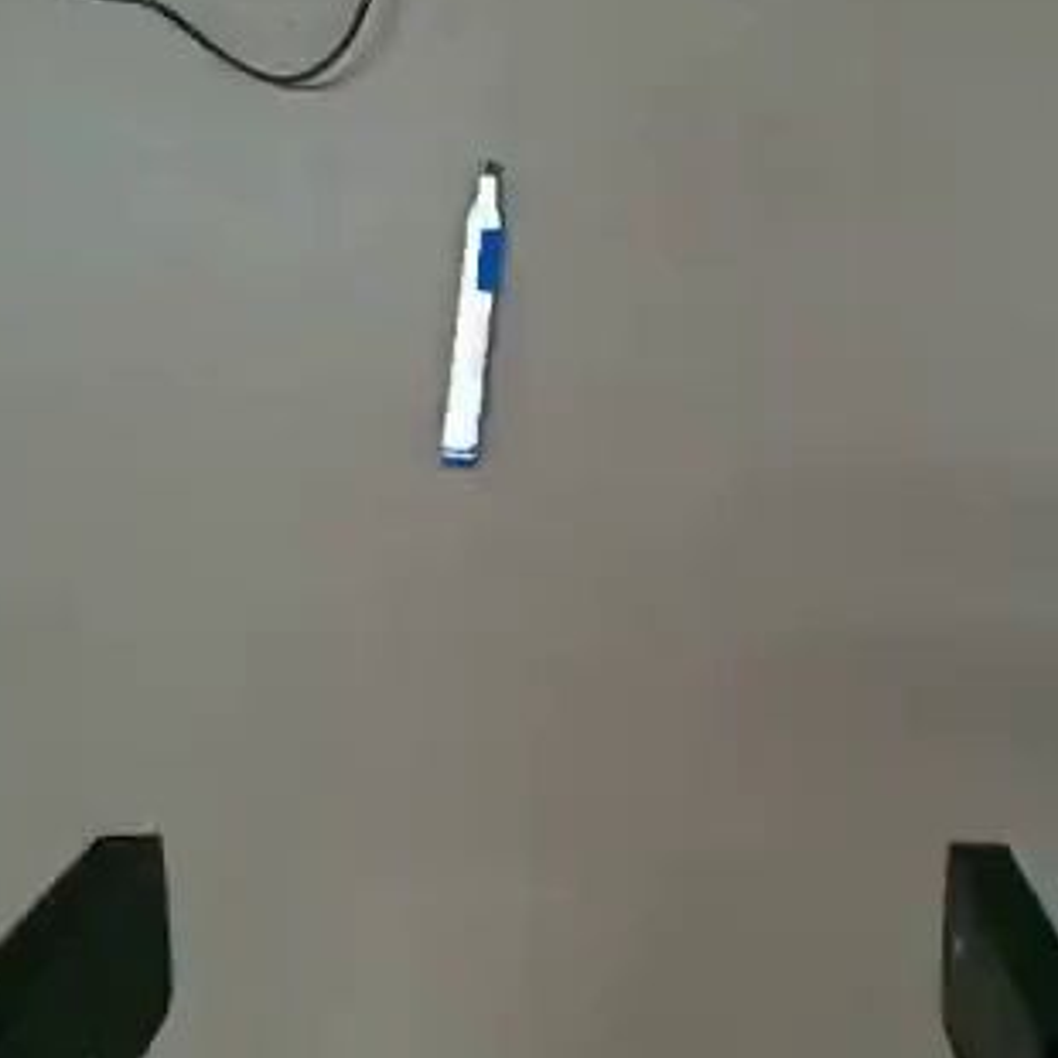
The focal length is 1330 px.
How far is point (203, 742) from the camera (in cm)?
61.5
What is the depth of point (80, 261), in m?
0.599
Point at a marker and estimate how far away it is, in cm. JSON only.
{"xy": [486, 223], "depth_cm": 59.0}
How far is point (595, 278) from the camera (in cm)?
59.6
